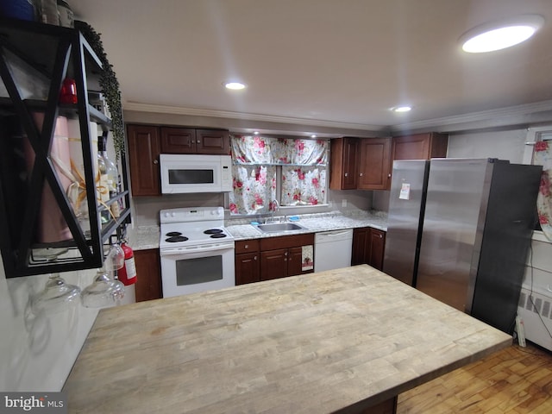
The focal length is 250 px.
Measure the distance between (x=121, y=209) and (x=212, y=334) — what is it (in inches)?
25.6

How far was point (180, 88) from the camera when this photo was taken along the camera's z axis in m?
1.86

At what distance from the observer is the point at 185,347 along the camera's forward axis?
3.12 ft

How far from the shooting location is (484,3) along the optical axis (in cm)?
85

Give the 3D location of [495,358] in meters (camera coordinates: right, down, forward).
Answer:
(1.93, 1.33, 2.18)

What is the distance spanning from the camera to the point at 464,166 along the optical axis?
7.05 ft

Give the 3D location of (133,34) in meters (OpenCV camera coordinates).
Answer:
(-0.63, -0.76, 1.09)

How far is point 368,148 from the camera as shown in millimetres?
3518

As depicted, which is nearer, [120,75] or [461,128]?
[120,75]

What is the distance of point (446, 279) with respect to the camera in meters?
2.33

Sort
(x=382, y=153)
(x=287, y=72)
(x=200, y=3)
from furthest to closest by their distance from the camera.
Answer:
(x=382, y=153) → (x=287, y=72) → (x=200, y=3)

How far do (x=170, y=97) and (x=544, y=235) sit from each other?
3.53 metres

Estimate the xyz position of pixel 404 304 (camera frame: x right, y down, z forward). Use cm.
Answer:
(66, 50, 128)

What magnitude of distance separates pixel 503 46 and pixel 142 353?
198 centimetres

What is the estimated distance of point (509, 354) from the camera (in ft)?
7.35

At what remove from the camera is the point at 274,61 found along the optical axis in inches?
53.6

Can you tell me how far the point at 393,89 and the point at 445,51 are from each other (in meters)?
0.61

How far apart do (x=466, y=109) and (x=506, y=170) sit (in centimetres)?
72

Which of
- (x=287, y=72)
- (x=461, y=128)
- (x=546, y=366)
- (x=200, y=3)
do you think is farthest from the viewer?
(x=461, y=128)

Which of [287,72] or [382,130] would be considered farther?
[382,130]

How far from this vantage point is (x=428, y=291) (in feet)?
8.30

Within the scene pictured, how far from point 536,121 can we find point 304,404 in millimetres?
3025

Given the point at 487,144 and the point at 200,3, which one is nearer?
the point at 200,3
